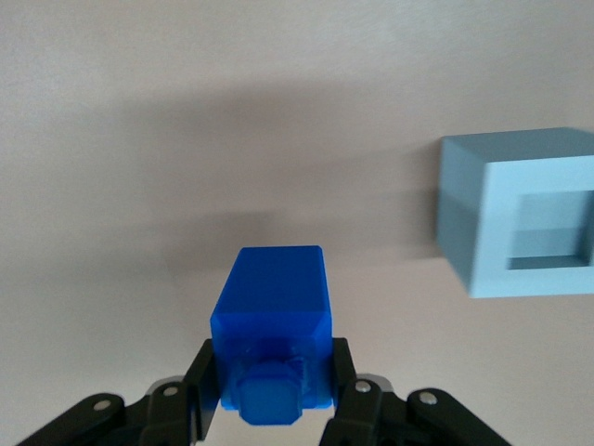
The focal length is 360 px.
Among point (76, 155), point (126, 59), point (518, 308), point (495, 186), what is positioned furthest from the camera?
point (518, 308)

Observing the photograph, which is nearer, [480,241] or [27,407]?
[480,241]

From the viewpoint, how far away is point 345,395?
10.2 cm

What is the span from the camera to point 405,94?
256 mm

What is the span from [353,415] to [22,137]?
32.3 cm

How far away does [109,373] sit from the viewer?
38.3 centimetres

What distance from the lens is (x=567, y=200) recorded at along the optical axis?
210mm

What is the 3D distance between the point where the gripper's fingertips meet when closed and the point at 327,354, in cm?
2.9

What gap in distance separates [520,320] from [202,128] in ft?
1.080

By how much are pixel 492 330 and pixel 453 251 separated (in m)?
0.134

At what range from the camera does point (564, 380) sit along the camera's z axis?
359 millimetres

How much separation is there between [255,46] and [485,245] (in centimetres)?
20.1

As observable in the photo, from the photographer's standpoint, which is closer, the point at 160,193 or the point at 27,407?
the point at 160,193

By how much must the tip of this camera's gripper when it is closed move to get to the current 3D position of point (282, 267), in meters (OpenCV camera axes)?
(0.001, -0.033, 0.016)

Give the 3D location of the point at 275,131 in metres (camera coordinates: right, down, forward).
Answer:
(-0.020, -0.070, 0.271)

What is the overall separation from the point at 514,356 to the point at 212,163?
340 mm

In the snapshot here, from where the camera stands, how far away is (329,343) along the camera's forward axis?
0.440 ft

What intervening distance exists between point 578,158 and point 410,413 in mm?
177

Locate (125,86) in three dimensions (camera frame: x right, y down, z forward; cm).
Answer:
(-12.9, -10.1, 26.2)

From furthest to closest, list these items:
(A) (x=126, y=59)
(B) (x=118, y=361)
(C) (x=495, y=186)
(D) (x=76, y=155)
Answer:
(B) (x=118, y=361) → (D) (x=76, y=155) → (A) (x=126, y=59) → (C) (x=495, y=186)

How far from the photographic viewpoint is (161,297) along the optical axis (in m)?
0.338

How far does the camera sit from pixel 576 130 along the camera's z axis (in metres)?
0.248

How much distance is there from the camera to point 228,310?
0.446 feet

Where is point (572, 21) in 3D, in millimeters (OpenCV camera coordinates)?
(178, -133, 233)

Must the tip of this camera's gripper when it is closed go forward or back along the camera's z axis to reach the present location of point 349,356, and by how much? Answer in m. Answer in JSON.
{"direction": "back", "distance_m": 0.026}

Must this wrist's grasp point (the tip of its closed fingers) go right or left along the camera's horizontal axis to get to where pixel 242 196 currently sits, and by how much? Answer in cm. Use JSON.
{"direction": "left", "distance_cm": 3.8}

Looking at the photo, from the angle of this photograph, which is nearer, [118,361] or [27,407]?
[118,361]
